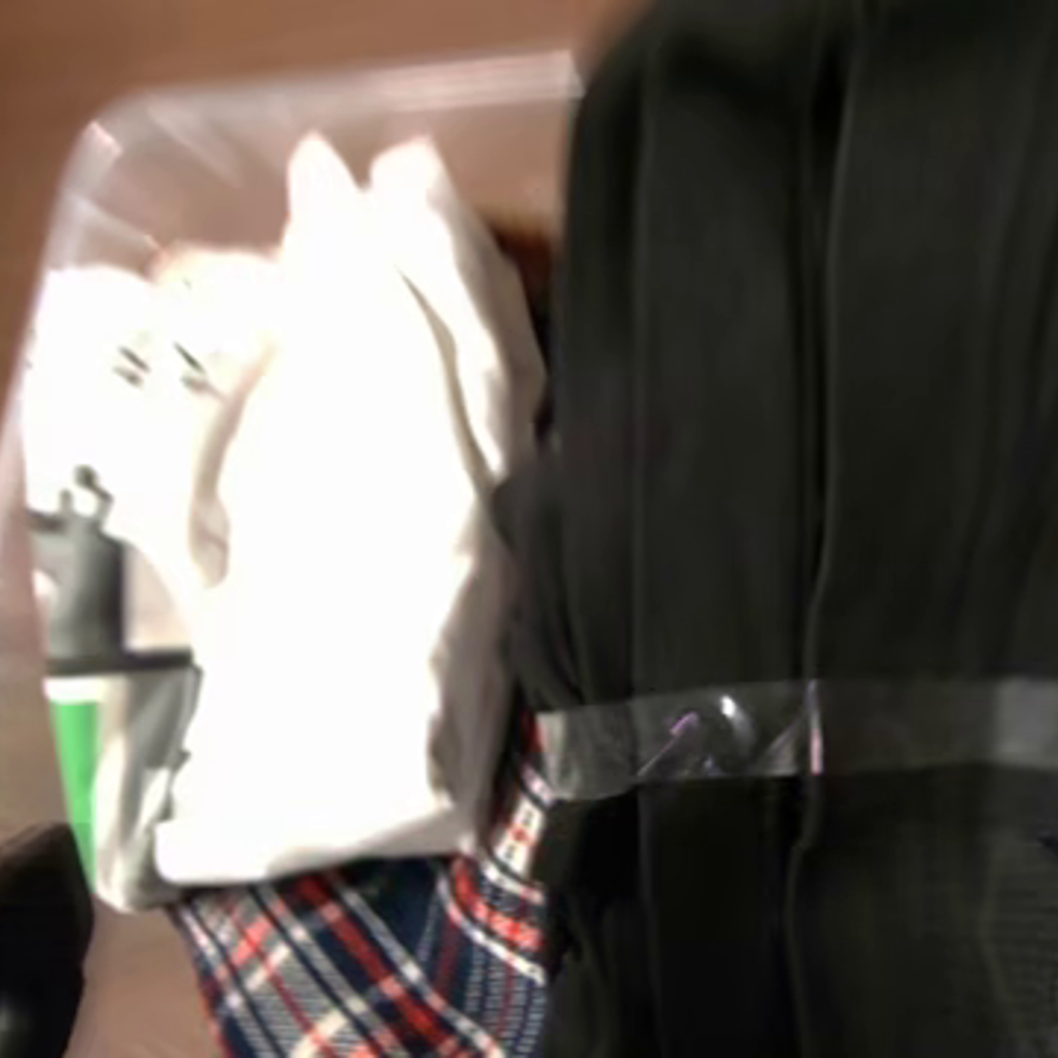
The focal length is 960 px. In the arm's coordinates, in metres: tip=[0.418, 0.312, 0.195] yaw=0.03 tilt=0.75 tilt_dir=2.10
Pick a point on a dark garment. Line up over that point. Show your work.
Dark garment: at (1033, 348)
Where the gripper would land: (730, 821)
Gap right in the image ≈ 0.050 m
Gap up in the image ≈ 0.070 m
Image right, in the arm's axes = (cos(yaw), sin(yaw)) = (cos(0.03), sin(0.03)) = (1.000, 0.030)
Image up, in the arm's axes = (-sin(yaw), cos(yaw)) = (-0.030, 1.000)
Move = gap right · image right + gap up · image up = 0.050 · (1.000, 0.030) + 0.070 · (-0.030, 1.000) = (0.048, 0.072) m
Target = tip + move = (0.418, 0.312) + (0.048, 0.072) = (0.466, 0.384) m
Distance to move = √(0.048² + 0.072²) = 0.087 m
Lined up already (within 0.02 m)? 0.087 ≥ 0.02, so no
